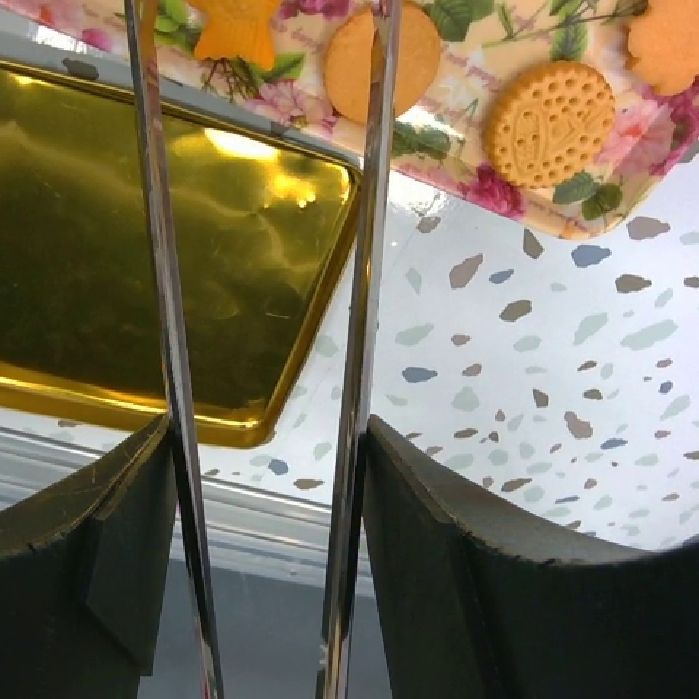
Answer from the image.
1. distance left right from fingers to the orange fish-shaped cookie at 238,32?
0.011 m to the left
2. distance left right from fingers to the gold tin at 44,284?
0.108 m to the left
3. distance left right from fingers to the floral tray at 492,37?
0.082 m to the right
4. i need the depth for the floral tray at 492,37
0.209 m
